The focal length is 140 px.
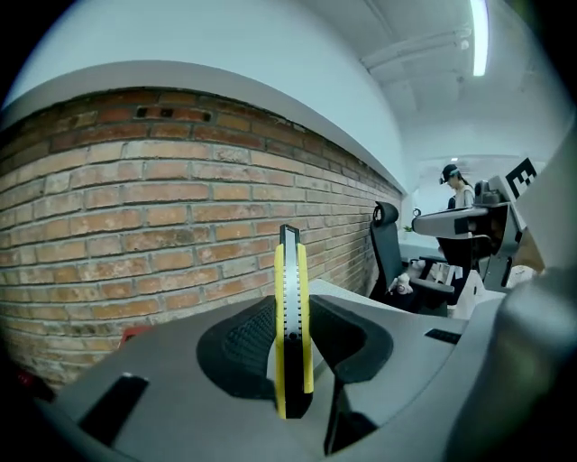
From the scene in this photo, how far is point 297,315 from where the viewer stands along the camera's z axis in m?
0.095

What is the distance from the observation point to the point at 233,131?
0.346 metres

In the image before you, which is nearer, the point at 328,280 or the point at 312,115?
the point at 312,115

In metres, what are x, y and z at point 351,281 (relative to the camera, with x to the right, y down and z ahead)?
(0.433, 0.365, 0.889)

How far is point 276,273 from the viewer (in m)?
0.108

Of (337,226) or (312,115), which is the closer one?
(312,115)

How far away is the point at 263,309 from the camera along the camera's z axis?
80 mm

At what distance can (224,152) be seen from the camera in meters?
0.340

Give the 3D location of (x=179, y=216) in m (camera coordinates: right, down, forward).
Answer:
(-0.279, -0.037, 0.289)

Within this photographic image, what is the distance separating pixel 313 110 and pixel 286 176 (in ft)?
0.823

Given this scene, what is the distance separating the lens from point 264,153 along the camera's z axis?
42.0cm

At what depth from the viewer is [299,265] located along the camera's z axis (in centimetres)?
10.9

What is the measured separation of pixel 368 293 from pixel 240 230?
4.542 feet

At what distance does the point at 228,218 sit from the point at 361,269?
101.1 centimetres

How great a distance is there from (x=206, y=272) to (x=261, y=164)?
0.375m

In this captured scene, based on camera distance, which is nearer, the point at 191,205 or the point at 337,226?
the point at 191,205

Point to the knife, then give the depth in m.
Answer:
[291, 263], 0.111 m

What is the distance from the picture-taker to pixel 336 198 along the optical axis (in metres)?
0.690
